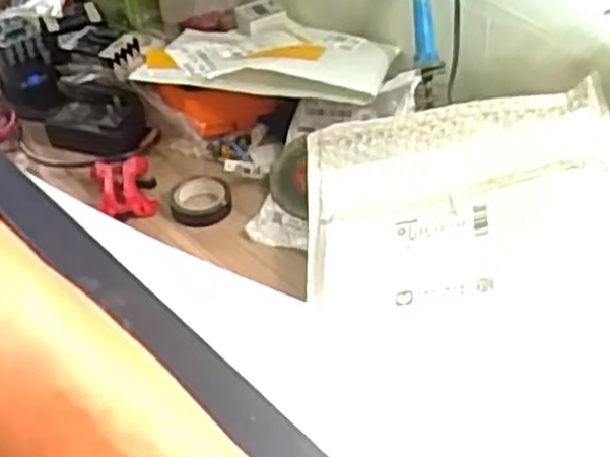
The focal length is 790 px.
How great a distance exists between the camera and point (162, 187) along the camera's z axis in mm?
731

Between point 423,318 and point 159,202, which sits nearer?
point 423,318

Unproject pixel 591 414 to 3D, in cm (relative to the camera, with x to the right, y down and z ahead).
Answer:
(16.8, 10.9, 45.5)

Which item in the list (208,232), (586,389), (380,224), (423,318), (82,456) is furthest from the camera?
(208,232)

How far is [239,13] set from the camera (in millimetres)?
871

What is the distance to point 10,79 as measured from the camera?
822mm

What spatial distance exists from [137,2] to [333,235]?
48.2 cm

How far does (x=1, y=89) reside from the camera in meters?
0.843

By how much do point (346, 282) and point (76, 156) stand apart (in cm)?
35.4

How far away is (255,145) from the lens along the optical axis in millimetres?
796

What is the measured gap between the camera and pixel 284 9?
0.881 meters

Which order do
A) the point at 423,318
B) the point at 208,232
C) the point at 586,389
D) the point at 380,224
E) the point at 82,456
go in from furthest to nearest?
the point at 208,232 → the point at 380,224 → the point at 423,318 → the point at 586,389 → the point at 82,456

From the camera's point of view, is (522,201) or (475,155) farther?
(475,155)

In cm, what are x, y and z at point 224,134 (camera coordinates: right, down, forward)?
(-7.8, -9.2, 77.8)

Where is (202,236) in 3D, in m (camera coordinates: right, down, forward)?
(-0.089, 0.007, 0.697)

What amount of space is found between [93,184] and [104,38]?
16.9cm

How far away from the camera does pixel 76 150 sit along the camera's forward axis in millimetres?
773

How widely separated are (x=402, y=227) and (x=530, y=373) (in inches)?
5.64

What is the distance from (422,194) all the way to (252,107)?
0.228m

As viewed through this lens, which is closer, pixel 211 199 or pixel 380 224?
pixel 380 224

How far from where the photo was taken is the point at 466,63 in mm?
735

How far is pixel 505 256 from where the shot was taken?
0.514 meters

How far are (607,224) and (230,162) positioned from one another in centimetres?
34.9
